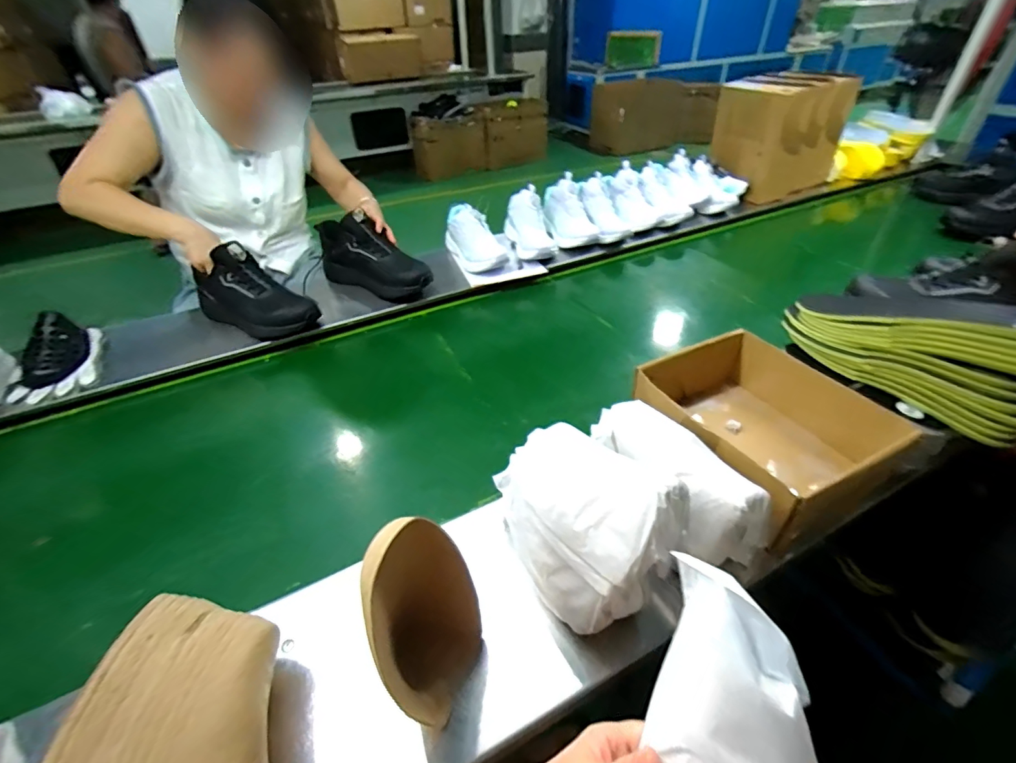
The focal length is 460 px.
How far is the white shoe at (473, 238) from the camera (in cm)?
115.1
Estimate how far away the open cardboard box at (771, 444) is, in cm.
63.1
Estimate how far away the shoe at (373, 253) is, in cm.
106.4
